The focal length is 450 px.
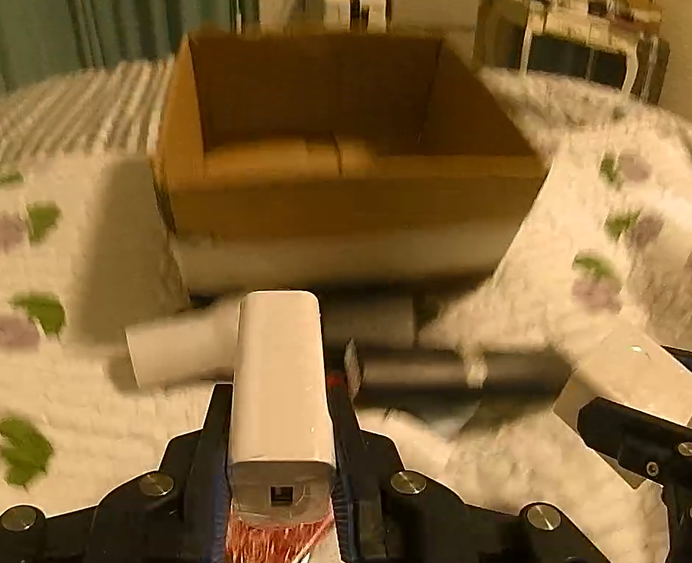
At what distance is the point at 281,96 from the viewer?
0.36 metres

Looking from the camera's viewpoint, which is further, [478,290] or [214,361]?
[478,290]

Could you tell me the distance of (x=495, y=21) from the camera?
189.3 centimetres

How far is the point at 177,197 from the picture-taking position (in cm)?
19.9

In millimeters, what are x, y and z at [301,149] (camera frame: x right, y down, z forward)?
(-38, -117, 390)

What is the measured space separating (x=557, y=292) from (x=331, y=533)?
0.753ft

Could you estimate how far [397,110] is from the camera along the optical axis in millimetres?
396

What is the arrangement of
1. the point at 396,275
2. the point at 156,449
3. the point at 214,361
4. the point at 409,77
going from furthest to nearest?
the point at 409,77, the point at 396,275, the point at 214,361, the point at 156,449

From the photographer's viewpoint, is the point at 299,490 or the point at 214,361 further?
the point at 214,361

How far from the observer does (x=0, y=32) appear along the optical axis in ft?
3.45

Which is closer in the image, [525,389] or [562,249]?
[525,389]

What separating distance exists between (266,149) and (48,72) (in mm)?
1785

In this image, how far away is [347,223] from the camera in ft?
0.77

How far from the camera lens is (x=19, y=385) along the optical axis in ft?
0.64

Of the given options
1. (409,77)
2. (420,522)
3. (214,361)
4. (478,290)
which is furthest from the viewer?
(409,77)

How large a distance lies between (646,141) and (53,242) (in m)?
0.62

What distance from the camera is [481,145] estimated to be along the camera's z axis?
12.64 inches

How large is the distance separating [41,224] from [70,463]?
0.20 m

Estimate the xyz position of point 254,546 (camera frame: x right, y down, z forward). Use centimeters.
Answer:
(-3.6, 11.6, 17.1)

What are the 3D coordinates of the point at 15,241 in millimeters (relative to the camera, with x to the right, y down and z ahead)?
(-244, -31, 272)

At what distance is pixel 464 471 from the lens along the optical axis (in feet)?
0.73

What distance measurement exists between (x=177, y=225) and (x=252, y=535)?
0.502ft

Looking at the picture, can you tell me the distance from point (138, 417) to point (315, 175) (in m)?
0.15
